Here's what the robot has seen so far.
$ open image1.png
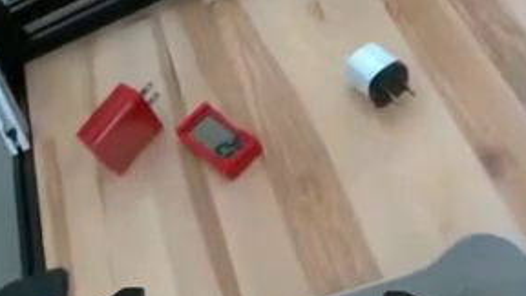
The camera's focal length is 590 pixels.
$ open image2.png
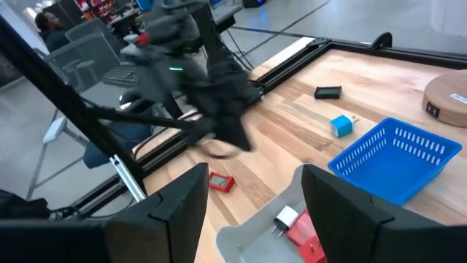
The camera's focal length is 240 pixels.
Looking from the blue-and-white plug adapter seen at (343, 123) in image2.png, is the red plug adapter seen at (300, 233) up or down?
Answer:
down
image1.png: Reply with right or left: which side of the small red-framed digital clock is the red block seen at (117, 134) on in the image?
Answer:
left
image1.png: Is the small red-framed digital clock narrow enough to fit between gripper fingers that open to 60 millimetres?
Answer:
yes
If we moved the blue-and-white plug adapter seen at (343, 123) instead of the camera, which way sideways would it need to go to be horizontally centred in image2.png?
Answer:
left
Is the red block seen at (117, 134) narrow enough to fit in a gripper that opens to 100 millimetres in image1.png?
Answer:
yes
